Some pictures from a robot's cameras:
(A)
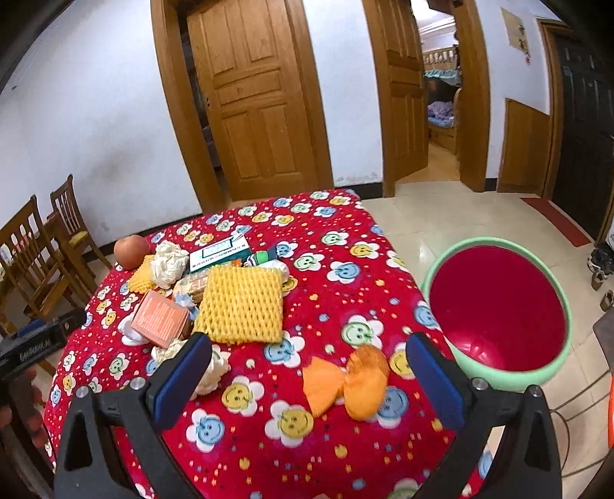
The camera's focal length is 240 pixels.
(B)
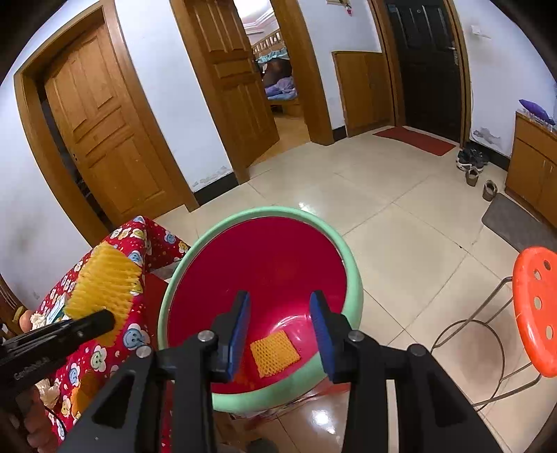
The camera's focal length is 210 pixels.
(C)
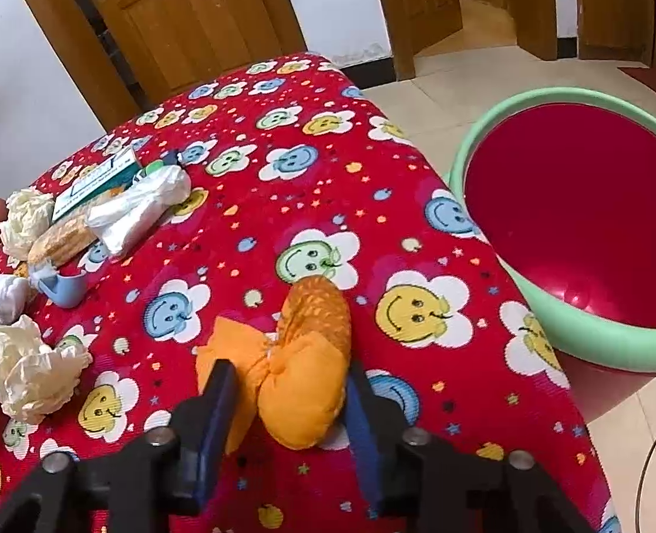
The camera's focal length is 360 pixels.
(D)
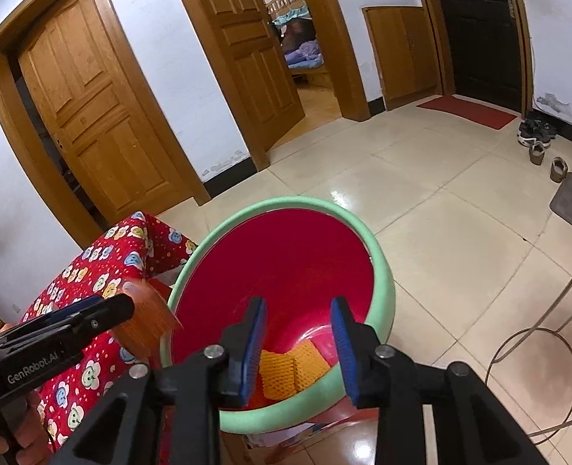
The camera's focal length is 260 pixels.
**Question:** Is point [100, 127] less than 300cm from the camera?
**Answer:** Yes.

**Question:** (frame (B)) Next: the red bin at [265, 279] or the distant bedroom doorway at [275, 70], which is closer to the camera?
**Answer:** Should be the red bin.

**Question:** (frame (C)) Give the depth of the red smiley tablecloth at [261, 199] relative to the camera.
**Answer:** Somewhere near 20.0cm.

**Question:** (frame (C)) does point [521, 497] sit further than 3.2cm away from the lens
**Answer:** Yes.

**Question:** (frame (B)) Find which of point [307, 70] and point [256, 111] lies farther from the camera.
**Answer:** I'd go with point [256, 111].

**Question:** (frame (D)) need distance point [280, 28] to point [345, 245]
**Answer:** approx 464.1cm

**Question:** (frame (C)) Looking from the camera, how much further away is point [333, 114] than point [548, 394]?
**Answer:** It's 14.8cm farther away.

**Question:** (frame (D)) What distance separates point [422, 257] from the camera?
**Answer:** The depth is 79.0cm.

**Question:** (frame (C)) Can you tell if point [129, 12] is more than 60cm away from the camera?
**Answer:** Yes.

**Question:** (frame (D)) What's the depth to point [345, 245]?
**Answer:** It's 27.0cm away.

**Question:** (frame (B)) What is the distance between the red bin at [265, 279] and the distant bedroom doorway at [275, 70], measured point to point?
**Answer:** ~417.5cm

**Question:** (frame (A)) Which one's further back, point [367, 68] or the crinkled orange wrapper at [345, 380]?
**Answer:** Farther: point [367, 68]

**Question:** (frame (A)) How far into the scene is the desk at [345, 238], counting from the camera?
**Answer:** It's roughly 32.7cm from the lens.

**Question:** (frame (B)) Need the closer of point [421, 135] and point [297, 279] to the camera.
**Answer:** Should be point [297, 279].

